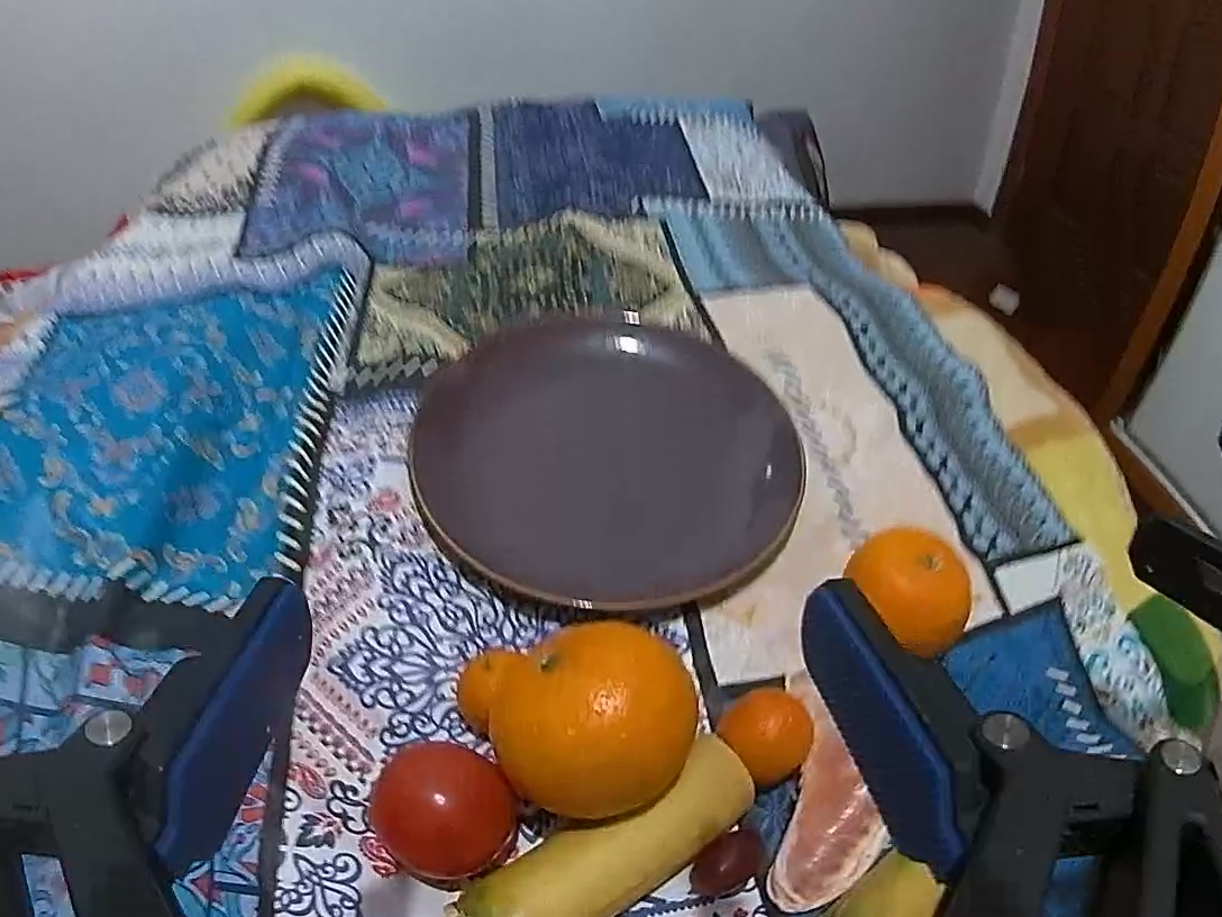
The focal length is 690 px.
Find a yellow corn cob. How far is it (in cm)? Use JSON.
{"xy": [608, 855], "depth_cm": 17.8}
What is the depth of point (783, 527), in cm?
29.6
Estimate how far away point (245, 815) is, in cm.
18.7
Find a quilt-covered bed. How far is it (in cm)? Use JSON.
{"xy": [130, 439], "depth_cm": 31.2}
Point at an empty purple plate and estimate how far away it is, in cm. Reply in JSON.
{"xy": [608, 479], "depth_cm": 33.7}
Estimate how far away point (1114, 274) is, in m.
1.498
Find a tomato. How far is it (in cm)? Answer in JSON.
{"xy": [445, 807], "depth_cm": 18.1}
